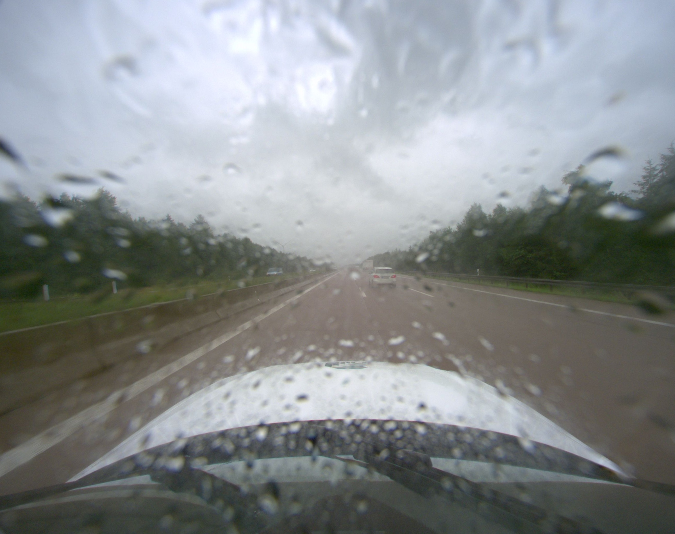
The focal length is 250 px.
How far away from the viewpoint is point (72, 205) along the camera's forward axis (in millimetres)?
42780

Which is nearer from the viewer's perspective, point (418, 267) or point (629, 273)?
point (629, 273)

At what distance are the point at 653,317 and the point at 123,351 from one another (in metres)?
13.0

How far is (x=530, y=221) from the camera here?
36.2m

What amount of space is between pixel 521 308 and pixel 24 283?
192 feet

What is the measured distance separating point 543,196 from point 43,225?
79.6 meters

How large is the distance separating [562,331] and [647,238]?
2889cm

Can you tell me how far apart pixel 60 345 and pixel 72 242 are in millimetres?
58740

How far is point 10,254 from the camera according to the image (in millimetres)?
33785

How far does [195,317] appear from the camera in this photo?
6.48m

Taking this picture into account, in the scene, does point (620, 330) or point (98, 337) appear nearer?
point (98, 337)

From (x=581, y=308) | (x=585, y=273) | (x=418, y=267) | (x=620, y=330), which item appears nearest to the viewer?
(x=620, y=330)

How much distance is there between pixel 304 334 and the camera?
5739 mm

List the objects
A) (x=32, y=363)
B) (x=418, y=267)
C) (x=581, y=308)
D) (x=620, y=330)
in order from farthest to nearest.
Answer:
1. (x=418, y=267)
2. (x=581, y=308)
3. (x=620, y=330)
4. (x=32, y=363)

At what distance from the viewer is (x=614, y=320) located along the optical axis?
23.6 feet

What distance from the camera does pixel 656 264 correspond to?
74.6 ft

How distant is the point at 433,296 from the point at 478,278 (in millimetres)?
12078

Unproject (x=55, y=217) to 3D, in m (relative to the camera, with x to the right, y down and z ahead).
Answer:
(-48.84, -8.10, 42.97)

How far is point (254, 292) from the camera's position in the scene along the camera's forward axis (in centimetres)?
1037

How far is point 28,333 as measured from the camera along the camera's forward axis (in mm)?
3129

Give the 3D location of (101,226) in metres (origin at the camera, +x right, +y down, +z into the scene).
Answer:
(-44.26, -6.97, 46.52)

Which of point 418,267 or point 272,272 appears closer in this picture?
point 272,272

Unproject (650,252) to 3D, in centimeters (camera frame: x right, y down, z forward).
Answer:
(2627, -111, 2156)
